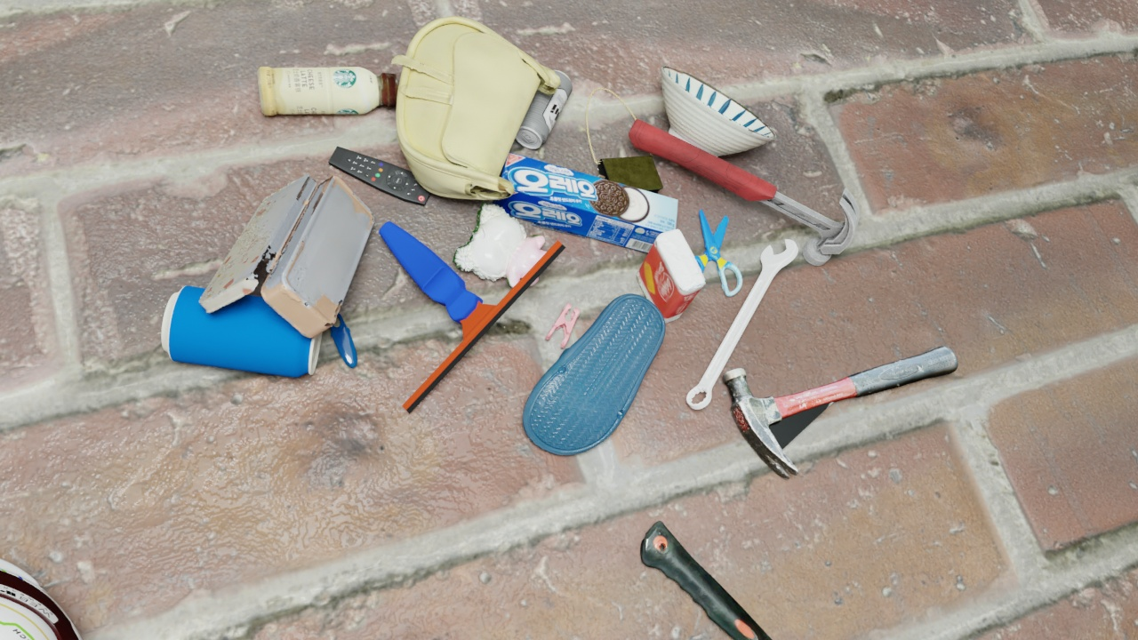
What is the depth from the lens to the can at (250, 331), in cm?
84.8
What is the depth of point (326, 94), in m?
0.961
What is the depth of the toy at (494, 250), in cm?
97.2
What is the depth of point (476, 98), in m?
0.932
